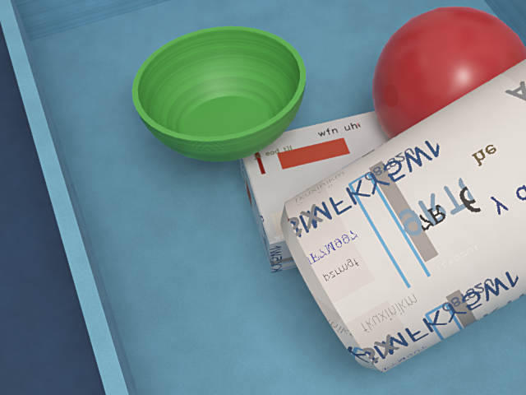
- distance camera the bowl
Report lengths in cm. A rough figure will do. Reply in plain English.
- Depth: 46cm.
- How wide does the bowl measure in cm? A rough figure will do. Reply in plain English.
- It measures about 9cm.
